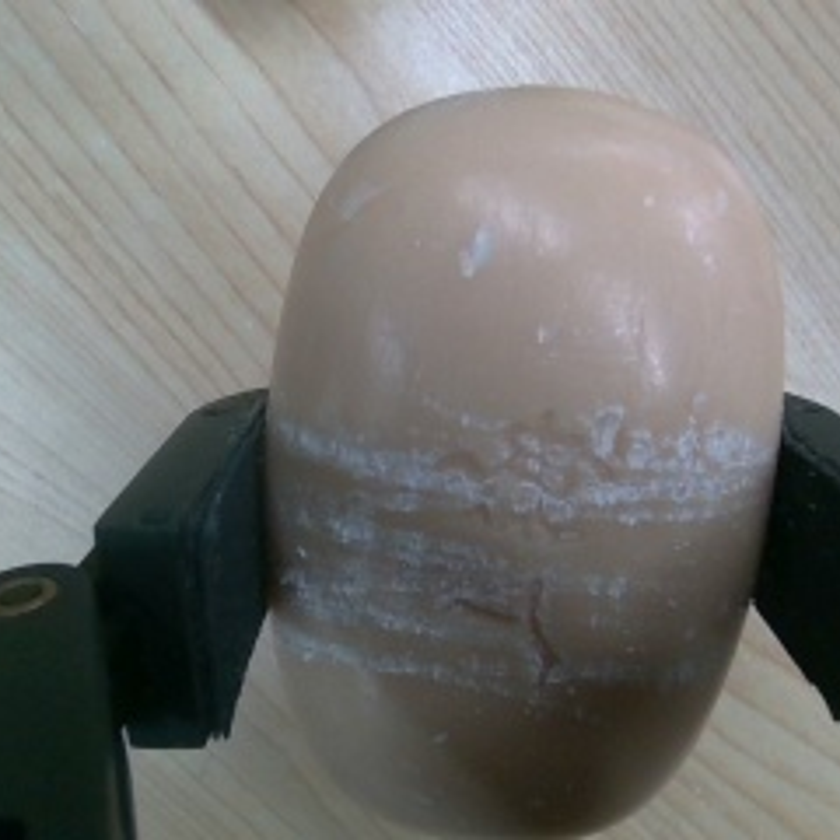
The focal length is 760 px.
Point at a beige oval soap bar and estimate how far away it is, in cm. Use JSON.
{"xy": [526, 376], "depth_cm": 7.2}
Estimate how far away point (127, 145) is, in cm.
14.3
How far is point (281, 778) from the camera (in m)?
0.166
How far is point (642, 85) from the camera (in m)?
0.144
